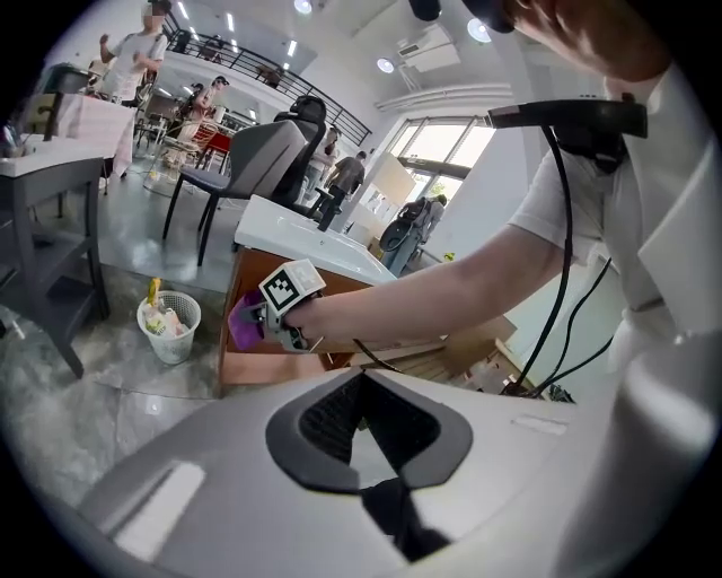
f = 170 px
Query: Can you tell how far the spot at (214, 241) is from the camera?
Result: 39.1 inches
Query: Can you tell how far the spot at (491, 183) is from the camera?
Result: 93.1 inches
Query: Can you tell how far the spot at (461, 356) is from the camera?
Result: 89.8 inches
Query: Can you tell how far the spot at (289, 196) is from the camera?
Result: 43.2 inches
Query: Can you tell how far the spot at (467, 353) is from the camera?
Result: 88.0 inches
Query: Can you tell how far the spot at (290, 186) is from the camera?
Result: 42.0 inches
